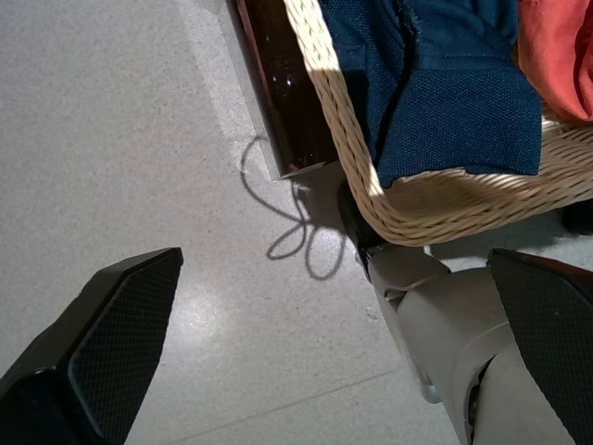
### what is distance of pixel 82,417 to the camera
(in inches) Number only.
2.5

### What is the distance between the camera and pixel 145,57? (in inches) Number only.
18.9

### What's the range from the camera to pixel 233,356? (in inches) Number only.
21.0

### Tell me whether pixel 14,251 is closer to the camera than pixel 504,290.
No.

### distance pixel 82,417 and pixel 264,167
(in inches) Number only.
17.4

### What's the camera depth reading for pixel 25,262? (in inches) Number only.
21.5

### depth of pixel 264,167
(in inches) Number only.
19.4

